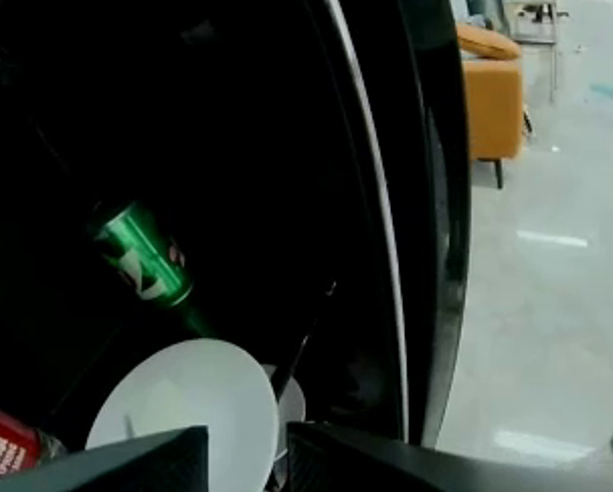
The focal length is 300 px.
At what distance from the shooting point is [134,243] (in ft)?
0.79

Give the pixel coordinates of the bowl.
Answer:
(211, 395)

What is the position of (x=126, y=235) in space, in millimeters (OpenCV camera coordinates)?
(-153, -12, 233)

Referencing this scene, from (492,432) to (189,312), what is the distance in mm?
852

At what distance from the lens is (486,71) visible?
113.6cm

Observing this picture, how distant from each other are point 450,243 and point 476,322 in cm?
86.7

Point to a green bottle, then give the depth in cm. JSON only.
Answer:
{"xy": [146, 262], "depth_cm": 25.2}

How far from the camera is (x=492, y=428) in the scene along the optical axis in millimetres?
703

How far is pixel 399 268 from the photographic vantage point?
244 millimetres

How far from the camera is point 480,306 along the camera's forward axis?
979mm

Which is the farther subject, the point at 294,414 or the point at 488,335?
the point at 488,335

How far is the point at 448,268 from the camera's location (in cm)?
24.5

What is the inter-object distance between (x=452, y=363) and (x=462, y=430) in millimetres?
542

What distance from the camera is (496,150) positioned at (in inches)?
52.22

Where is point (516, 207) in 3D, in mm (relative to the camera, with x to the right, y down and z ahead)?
(919, -180, 1265)

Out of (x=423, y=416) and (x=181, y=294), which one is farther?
(x=423, y=416)

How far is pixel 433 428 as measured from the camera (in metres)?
0.48

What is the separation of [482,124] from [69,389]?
162.2cm
